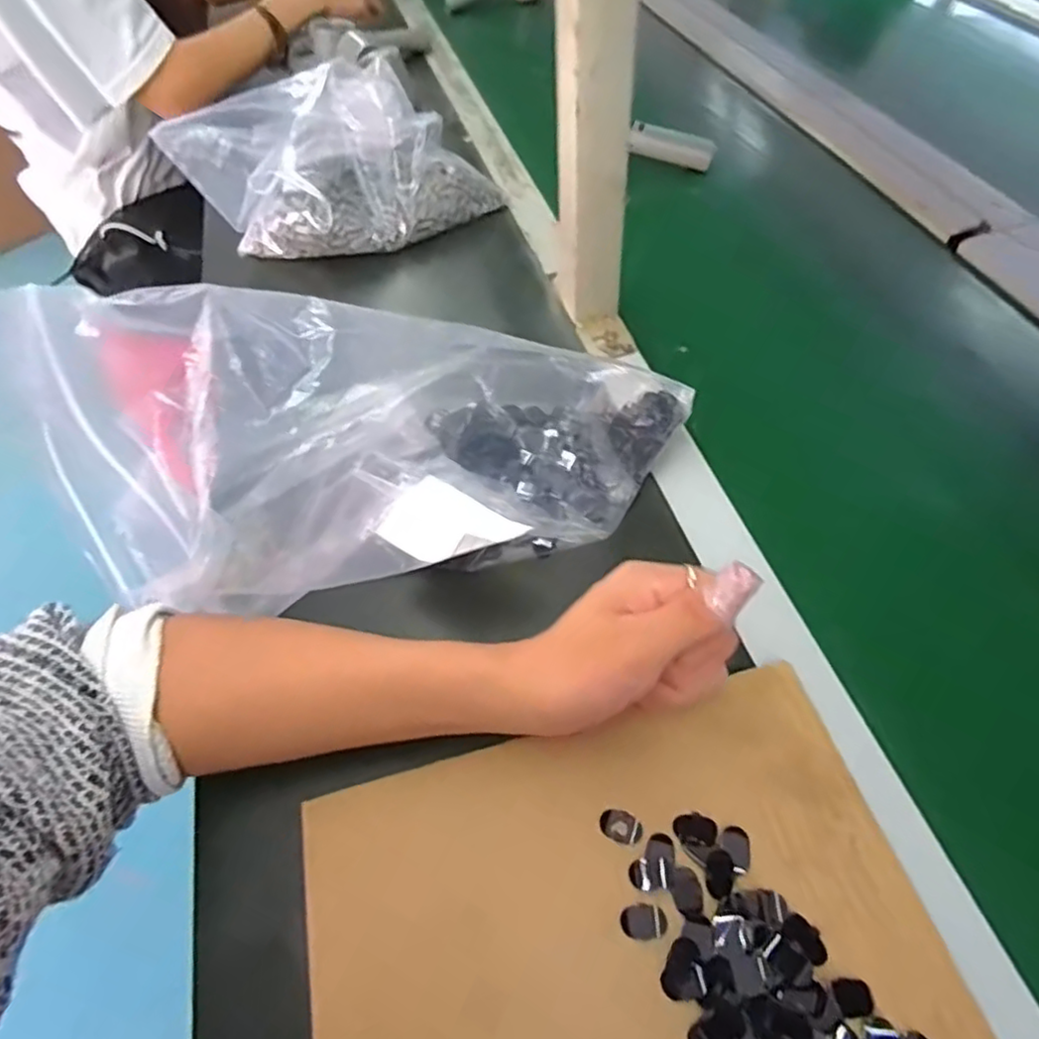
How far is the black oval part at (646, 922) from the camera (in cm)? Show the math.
Edge pixels: (619, 923), (668, 923)
Actual span ≈ 2.1 cm
Span in the image = 668 - 619 = 49 px
Focal length ≈ 660 px
Distance from the camera = focal length × actual span / span in the image = 660 × 2.1 / 49 = 28.3 cm
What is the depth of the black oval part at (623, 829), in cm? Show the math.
Edge pixels: (599, 827), (643, 827)
Actual span ≈ 2.1 cm
Span in the image = 643 - 599 = 44 px
Distance from the camera = focal length × actual span / span in the image = 660 × 2.1 / 44 = 31.5 cm
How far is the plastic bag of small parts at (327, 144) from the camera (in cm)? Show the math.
Edge pixels: (150, 132), (504, 206)
Actual span ≈ 36.2 cm
Span in the image = √((504 - 150)² + (206 - 132)²) = 362 px
Distance from the camera = focal length × actual span / span in the image = 660 × 36.2 / 362 = 66.0 cm
